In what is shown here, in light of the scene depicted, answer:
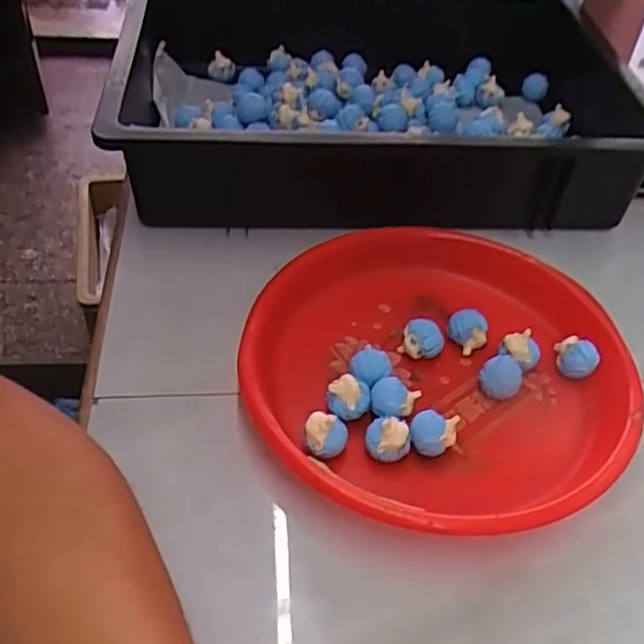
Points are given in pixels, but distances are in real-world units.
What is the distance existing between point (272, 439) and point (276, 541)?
57mm

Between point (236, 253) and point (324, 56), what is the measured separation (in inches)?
10.90

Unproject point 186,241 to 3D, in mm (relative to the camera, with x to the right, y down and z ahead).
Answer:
(-113, -67, 569)

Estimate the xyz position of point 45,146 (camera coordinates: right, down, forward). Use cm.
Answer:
(-73.1, -46.4, 182.4)

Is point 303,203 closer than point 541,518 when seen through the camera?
No

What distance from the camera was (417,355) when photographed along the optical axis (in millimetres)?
458

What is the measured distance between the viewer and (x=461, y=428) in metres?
0.424

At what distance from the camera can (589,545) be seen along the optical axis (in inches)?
14.91

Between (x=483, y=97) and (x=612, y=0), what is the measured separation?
14.5cm

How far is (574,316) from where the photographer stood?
0.468 meters

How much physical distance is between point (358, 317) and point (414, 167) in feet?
0.427

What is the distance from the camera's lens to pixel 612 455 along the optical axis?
386mm

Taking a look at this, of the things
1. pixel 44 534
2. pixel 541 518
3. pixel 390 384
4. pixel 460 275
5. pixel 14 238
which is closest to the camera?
pixel 44 534

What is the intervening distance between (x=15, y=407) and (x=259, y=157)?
0.830 ft

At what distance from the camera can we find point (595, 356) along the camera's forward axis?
45.1 cm

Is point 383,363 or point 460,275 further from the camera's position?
point 460,275

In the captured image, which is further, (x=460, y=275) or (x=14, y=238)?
(x=14, y=238)

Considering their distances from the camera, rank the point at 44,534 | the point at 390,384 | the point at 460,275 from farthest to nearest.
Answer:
1. the point at 460,275
2. the point at 390,384
3. the point at 44,534

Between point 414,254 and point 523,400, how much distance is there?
0.143 metres

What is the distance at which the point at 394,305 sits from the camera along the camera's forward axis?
0.506 m

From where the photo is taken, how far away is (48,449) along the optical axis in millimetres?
332

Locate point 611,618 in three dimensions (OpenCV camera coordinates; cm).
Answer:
(15.6, 16.0, 35.0)

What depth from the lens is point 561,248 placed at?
0.571 metres
